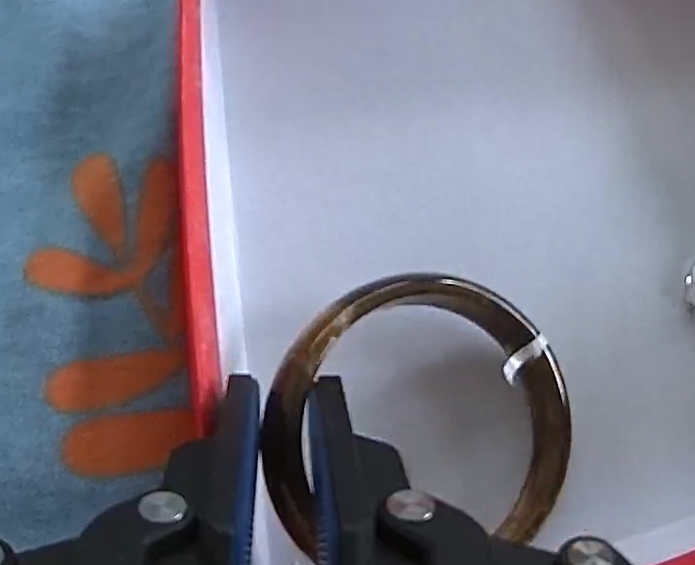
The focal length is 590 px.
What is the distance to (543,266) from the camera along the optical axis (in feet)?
0.512

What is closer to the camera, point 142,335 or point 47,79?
point 142,335

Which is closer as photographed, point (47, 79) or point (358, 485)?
point (358, 485)

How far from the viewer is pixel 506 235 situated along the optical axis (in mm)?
158

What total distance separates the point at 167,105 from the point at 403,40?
0.078 metres

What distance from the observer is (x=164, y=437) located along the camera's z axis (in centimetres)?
12.7

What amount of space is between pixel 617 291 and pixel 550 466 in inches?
2.17

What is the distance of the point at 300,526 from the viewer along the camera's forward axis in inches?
4.12

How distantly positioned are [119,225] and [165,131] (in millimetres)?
32

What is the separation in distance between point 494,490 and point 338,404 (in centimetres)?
5.2

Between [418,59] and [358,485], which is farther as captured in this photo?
[418,59]

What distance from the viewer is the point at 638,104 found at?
17.5cm

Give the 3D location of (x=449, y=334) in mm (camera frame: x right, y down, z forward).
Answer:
(25, 13, 145)

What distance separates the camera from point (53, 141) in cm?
15.3

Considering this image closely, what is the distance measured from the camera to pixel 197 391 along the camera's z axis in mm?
112

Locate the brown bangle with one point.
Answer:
(420, 409)

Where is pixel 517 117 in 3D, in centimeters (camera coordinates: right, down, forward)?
(5.3, -4.9, 17.2)

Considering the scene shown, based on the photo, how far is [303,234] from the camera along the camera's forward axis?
0.155m
